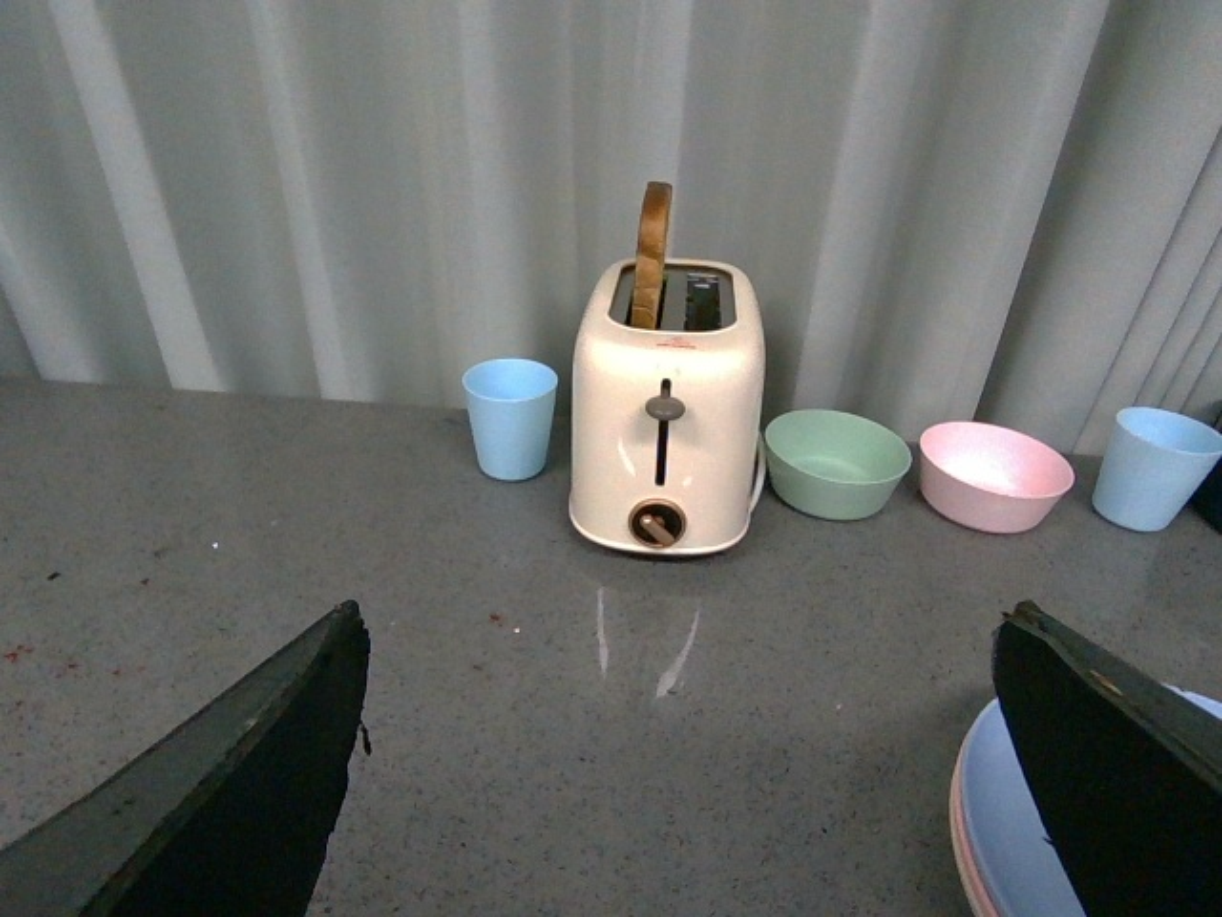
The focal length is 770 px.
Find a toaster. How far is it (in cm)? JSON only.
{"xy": [669, 459], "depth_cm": 49.5}
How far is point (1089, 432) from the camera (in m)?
0.696
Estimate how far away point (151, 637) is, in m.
0.478
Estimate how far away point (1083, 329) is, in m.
0.637
